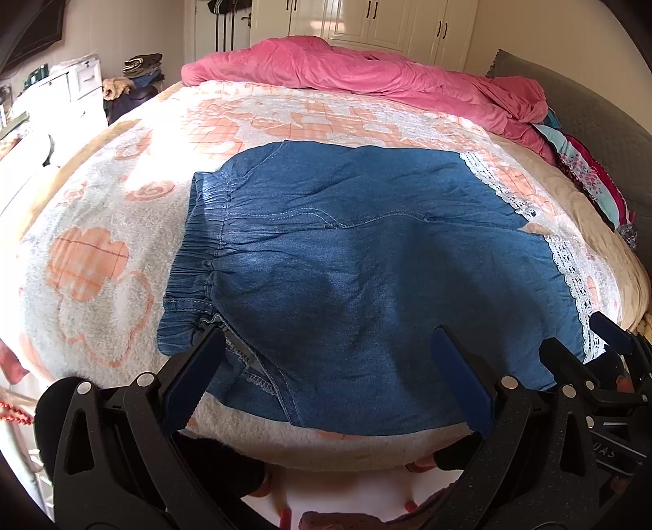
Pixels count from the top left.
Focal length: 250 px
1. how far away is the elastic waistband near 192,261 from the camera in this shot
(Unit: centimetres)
roughly 16.6 cm
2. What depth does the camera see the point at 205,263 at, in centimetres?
roughly 16.7 cm
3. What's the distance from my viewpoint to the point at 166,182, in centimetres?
roughly 26.6 cm
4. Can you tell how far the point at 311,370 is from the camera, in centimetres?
roughly 14.1 cm
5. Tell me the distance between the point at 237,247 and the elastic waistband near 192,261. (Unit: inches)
roughly 1.5 in
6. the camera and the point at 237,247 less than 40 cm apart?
yes
